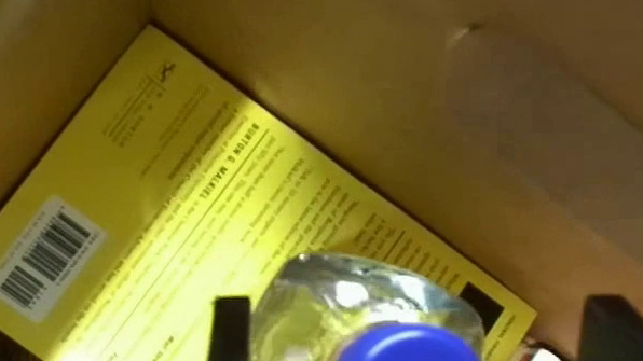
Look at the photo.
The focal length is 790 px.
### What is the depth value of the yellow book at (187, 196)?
32.4 centimeters from the camera.

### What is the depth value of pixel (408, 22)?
20.1 centimeters from the camera.

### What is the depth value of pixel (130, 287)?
31.3 centimeters from the camera.

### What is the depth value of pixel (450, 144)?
24.5 centimeters from the camera.

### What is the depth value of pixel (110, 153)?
32.2 centimeters from the camera.

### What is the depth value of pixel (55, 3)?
24.1 centimeters from the camera.

